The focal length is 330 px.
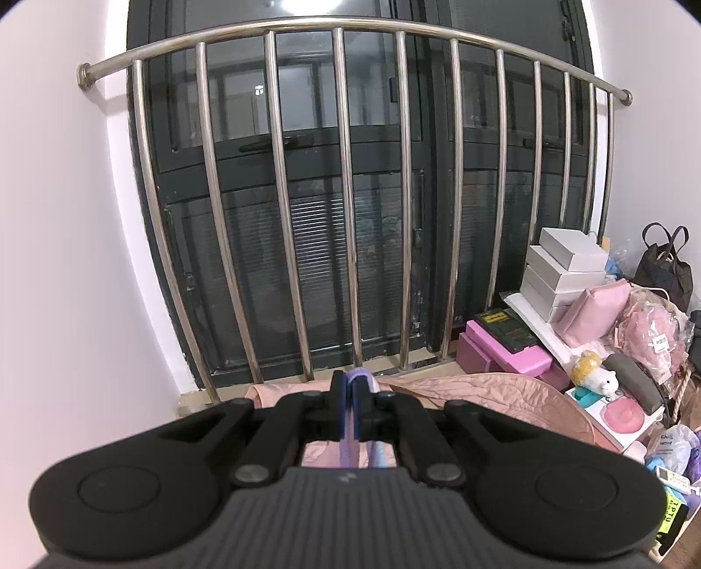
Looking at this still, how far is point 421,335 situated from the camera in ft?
3.21

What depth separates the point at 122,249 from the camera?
62.8 centimetres

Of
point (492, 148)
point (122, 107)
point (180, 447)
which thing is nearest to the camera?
point (180, 447)

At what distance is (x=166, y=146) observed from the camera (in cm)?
59.1

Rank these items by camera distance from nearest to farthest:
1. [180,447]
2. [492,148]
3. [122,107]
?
[180,447] → [122,107] → [492,148]

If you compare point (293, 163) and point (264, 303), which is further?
point (264, 303)

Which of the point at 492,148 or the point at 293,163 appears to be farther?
the point at 492,148

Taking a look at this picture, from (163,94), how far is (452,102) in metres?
0.64

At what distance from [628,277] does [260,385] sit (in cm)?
123.7

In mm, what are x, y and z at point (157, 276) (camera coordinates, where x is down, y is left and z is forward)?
(-54, 473, 709)

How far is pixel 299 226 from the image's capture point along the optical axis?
760 millimetres

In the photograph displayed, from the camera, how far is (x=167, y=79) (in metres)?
0.53

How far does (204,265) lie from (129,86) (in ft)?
1.60

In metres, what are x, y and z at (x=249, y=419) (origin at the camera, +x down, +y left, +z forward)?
(0.035, 0.029, 0.088)

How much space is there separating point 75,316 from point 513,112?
1137mm

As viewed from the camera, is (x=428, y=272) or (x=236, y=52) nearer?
(x=236, y=52)

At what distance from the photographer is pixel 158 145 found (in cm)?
58.3

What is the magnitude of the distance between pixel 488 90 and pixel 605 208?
60.0cm

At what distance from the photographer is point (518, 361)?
689mm

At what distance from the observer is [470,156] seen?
76.8 centimetres

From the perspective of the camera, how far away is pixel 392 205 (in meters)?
0.80

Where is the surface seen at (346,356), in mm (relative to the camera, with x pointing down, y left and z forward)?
(159, 10, 905)

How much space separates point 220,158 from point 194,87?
0.19 metres
